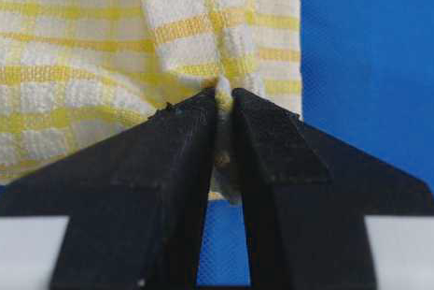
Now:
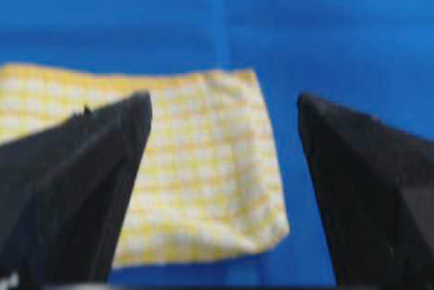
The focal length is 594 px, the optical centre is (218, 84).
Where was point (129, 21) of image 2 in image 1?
out of view
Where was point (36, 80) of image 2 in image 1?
out of view
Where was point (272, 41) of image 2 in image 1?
out of view
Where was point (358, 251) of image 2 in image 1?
on the gripper
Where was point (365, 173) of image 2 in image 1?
on the gripper
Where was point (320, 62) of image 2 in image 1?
out of view
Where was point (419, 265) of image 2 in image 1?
on the gripper
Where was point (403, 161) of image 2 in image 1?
on the gripper
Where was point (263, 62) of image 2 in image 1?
out of view
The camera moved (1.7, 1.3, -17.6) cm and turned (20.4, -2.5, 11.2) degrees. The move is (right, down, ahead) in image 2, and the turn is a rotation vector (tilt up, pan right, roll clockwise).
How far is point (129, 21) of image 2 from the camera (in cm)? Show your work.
In image 1: out of view, so can't triangulate
Estimated depth ≈ 45.4 cm
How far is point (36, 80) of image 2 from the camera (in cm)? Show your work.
In image 1: out of view, so can't triangulate
Estimated depth ≈ 40.6 cm
